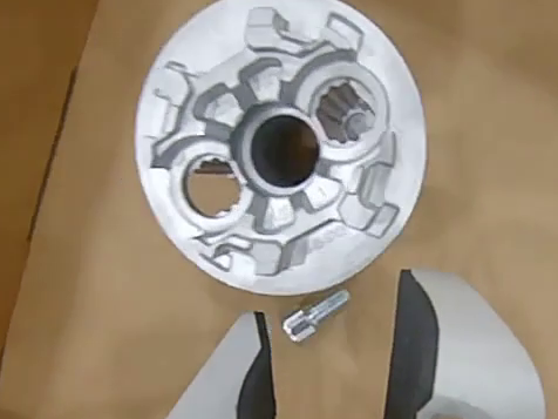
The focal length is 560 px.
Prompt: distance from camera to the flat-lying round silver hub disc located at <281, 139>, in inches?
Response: That's 4.3 in.

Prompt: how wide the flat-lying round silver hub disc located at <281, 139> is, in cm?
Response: I'd put it at 5.7 cm.

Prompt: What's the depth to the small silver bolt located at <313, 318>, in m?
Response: 0.170 m or so.

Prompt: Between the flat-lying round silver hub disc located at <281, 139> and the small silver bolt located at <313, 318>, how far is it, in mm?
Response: Around 73 mm.

